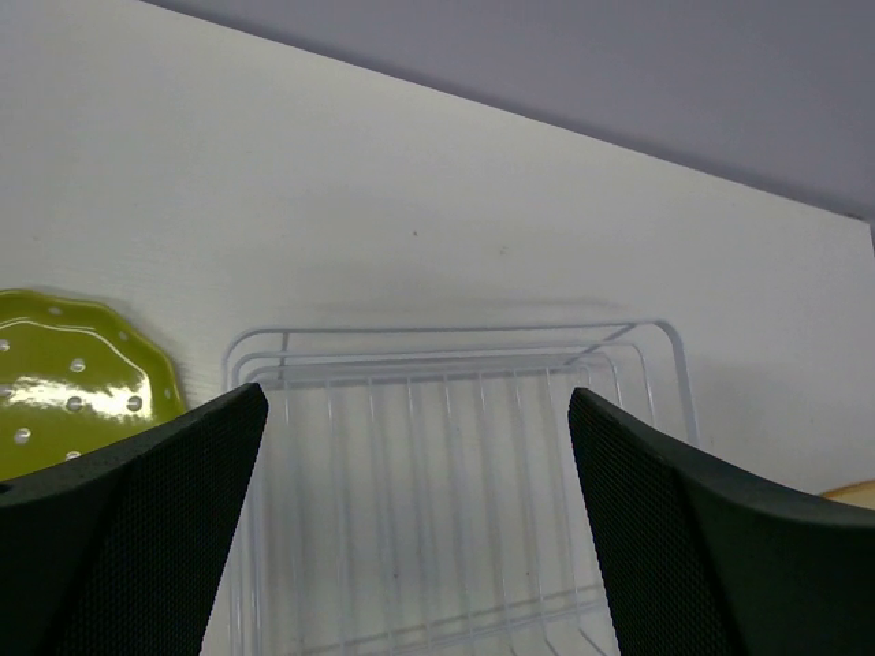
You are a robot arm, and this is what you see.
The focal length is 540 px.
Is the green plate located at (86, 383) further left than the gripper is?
Yep.
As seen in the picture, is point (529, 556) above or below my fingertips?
Below.
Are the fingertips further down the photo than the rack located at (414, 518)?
Nope.
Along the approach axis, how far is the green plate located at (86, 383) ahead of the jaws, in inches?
4.2 inches.
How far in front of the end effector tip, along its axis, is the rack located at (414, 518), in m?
0.065 meters.
